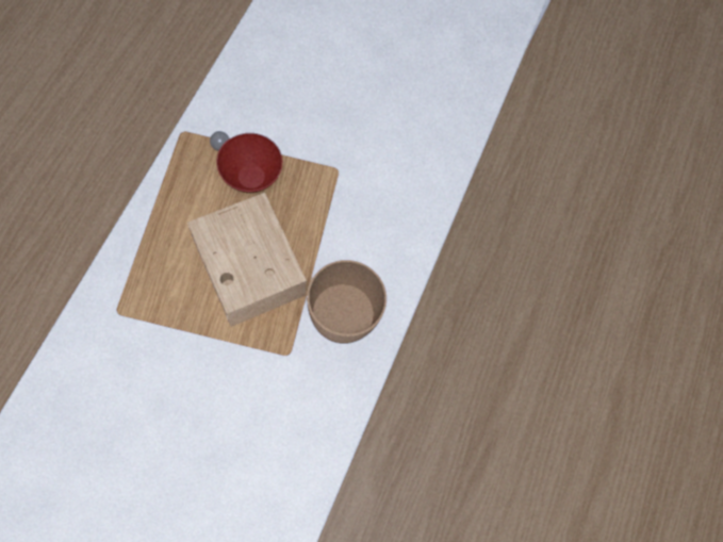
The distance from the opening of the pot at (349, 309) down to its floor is 87 mm.
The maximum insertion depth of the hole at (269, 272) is 9 mm.
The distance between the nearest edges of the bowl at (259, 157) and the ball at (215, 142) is 19 mm.
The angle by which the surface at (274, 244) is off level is 0 deg.
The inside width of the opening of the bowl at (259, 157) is 111 mm.
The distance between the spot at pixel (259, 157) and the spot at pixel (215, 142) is 81 mm.
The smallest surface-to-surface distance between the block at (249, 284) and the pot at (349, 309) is 8 mm.
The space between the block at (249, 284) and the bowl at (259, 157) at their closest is 18 mm.
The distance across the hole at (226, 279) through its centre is 23 mm.
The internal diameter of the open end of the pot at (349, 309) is 120 mm.
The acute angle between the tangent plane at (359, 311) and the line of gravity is 90 deg.
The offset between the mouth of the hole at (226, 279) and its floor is 37 mm.
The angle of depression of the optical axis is 69 deg.
